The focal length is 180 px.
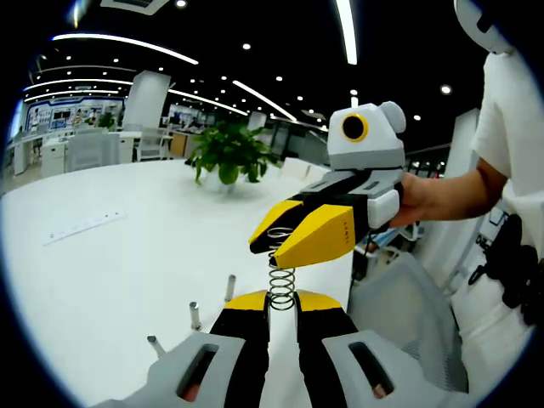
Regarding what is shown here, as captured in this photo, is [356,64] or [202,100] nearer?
[356,64]

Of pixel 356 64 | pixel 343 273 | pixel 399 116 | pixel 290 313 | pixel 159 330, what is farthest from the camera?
pixel 356 64

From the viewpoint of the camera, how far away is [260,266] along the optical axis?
387mm

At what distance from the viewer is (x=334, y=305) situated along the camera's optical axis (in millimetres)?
80

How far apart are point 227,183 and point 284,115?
617.6 centimetres

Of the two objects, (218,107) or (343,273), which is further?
(218,107)

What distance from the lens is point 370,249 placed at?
38.67 inches

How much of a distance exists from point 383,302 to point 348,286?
12.6 centimetres

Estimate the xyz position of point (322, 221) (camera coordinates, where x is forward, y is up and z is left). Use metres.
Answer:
(0.091, -0.007, -0.022)

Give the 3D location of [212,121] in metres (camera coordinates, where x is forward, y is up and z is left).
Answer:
(5.826, 3.143, 2.443)

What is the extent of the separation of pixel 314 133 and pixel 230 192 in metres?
5.662

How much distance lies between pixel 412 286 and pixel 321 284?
8.06 inches

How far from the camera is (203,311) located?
234mm

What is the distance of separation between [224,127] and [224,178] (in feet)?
0.687

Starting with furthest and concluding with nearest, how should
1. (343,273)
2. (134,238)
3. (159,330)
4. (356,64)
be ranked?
(356,64)
(343,273)
(134,238)
(159,330)

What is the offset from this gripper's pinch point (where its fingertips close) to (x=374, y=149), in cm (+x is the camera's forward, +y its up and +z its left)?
(2.9, 11.2, -8.5)

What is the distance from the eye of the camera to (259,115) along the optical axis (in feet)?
19.241

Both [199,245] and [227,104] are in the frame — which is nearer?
[199,245]

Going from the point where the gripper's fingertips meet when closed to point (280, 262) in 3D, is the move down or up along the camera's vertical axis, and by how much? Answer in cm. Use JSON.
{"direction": "up", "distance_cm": 3.2}

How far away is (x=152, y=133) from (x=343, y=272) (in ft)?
10.392

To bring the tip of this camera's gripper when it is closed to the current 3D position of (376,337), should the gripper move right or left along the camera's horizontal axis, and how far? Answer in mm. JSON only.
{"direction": "right", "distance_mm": 33}

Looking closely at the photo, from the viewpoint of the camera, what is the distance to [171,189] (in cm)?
61.9

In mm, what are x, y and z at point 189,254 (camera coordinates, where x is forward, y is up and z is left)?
(345, -103, 194)

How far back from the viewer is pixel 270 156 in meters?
0.684

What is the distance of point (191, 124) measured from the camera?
215.45 inches

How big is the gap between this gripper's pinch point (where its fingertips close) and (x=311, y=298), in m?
0.030

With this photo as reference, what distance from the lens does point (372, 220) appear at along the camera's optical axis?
0.352 feet
